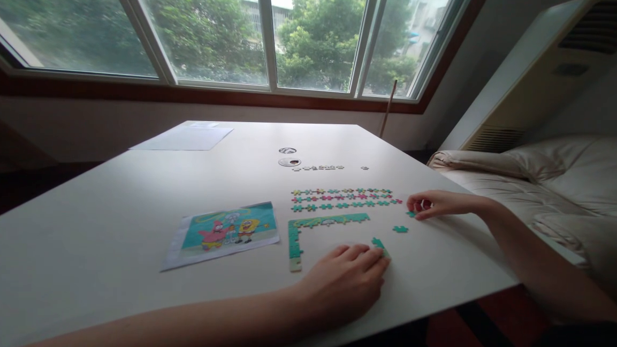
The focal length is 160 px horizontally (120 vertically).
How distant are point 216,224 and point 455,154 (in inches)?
64.62

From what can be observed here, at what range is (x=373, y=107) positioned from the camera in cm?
155.9

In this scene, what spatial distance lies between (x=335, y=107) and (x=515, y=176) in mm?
1696

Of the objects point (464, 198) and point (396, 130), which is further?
point (396, 130)

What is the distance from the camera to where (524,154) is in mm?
1149

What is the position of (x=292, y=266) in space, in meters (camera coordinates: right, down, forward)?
(-0.021, 0.170, 0.232)

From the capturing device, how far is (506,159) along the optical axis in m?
1.20

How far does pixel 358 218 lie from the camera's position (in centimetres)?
30.8

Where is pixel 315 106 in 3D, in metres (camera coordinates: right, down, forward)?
(0.072, -0.809, 1.486)

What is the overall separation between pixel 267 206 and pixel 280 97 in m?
1.41

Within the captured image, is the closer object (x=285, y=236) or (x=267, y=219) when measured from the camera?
(x=285, y=236)

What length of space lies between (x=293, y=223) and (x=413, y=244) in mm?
208

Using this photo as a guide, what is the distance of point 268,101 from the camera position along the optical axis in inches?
55.25

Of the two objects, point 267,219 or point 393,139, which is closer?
point 267,219

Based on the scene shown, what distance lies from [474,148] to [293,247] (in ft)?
6.61

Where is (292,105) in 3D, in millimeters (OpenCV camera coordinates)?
(-132, -786, 1455)

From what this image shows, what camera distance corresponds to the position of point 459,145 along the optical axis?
4.751 ft

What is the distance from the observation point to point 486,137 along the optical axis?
1304 millimetres

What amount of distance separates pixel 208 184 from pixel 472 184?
74.83 inches

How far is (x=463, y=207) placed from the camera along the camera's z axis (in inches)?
9.70

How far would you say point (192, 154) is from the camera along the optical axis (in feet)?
3.82
